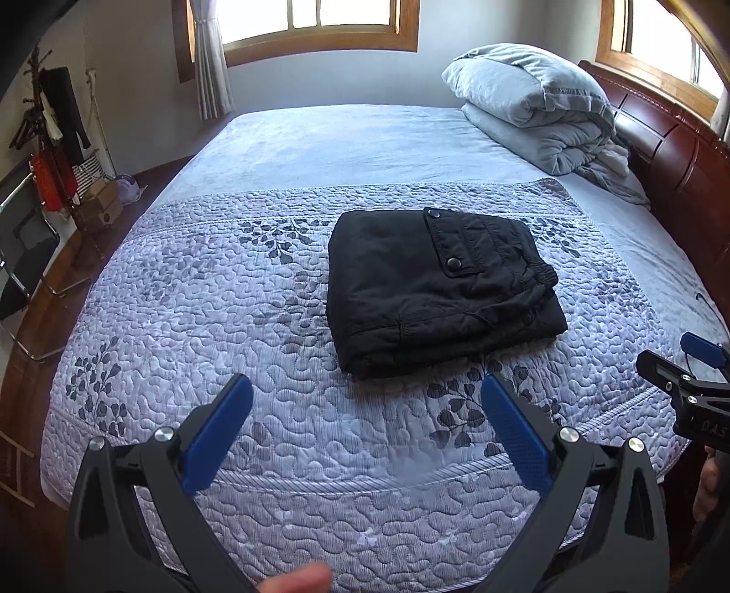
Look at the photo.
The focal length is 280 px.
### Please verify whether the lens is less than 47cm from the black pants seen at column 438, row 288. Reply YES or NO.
YES

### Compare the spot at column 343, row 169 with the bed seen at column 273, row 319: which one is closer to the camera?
The bed seen at column 273, row 319, by the look of it.

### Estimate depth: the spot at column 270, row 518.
That's 22.1cm.

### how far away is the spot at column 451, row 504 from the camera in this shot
The depth is 24.0cm.

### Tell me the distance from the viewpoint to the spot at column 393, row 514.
Depth: 23.4cm.

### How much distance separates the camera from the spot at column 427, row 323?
Maybe 29.3cm.

